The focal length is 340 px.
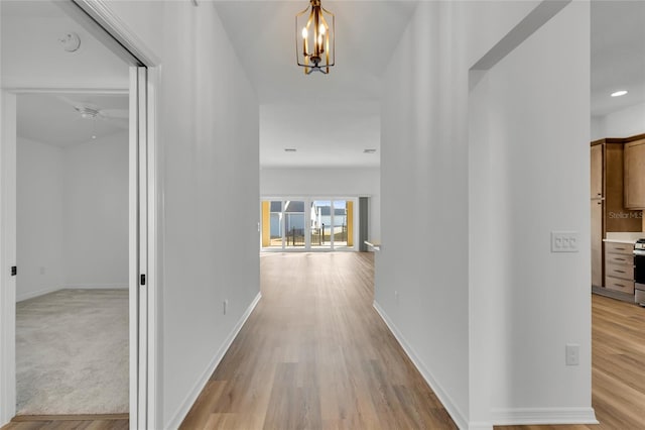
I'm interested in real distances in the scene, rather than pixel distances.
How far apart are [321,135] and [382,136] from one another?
319 cm

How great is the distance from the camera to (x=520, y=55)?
209 centimetres

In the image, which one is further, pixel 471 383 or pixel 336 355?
pixel 336 355

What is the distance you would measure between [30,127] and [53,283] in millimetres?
2488

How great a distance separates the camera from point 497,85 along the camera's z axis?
208cm

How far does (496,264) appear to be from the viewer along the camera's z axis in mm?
2066

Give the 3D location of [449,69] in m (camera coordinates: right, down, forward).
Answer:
(0.81, -0.93, 2.19)

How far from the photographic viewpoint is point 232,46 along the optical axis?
3.41 metres

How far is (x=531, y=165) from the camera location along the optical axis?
2088 mm

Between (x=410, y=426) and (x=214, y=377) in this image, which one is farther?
(x=214, y=377)

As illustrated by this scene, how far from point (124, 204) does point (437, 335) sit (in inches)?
223

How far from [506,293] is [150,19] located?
251cm

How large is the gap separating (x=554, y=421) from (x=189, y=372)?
7.54 feet

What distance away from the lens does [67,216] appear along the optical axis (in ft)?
18.9

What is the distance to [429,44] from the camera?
8.38 feet

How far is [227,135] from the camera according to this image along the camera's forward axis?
3256 mm

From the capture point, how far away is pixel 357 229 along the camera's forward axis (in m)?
12.2

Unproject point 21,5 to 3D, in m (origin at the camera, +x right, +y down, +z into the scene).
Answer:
(-1.91, -1.33, 2.17)

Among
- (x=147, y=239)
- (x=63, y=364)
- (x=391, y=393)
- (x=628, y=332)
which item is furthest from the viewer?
(x=628, y=332)

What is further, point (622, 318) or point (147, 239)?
point (622, 318)

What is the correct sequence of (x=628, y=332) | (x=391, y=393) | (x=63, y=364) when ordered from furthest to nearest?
1. (x=628, y=332)
2. (x=63, y=364)
3. (x=391, y=393)

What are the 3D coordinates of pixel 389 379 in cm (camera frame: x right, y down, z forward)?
(51, 125, 261)

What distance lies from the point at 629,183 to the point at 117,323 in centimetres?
743
